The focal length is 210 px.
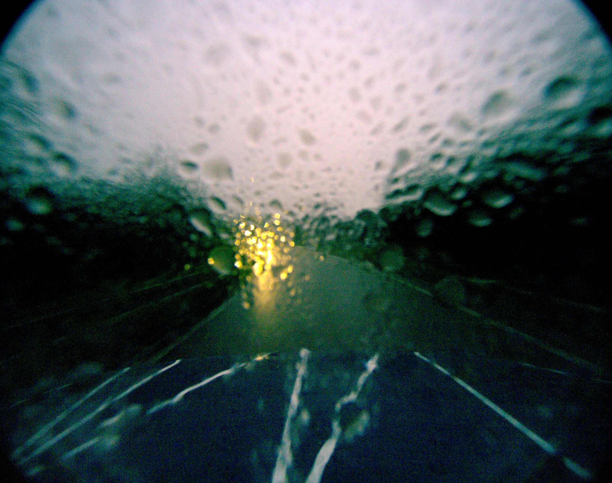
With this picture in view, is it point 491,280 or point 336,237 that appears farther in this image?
point 336,237

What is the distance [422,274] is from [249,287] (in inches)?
329

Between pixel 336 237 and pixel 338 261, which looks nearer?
pixel 338 261

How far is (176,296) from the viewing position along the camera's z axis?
16.4 feet

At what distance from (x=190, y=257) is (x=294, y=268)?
13.1m

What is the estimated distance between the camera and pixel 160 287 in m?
6.72

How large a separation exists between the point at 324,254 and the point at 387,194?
10194 mm

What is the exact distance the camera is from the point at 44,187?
37.3m

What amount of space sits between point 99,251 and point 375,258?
73.6 feet

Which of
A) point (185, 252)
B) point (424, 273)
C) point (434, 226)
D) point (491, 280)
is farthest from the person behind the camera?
point (185, 252)

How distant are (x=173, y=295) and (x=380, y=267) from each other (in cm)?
1096

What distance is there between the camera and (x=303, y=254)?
22.3 meters

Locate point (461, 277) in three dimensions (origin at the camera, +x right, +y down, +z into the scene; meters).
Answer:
(7.66, 1.69, 10.69)

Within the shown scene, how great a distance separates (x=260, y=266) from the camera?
1458 centimetres

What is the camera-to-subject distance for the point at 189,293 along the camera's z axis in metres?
5.61

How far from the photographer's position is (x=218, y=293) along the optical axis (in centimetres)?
691

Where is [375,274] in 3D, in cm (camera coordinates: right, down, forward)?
(334, 149, 1047)

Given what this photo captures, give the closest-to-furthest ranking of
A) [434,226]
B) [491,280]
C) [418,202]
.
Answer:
1. [491,280]
2. [434,226]
3. [418,202]

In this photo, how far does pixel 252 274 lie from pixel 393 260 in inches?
506

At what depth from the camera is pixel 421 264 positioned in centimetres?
1493

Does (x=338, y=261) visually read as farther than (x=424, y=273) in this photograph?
Yes

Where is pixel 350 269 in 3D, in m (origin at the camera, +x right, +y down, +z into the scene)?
(2.52, 1.50, 12.50)

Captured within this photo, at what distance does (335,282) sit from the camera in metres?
9.14
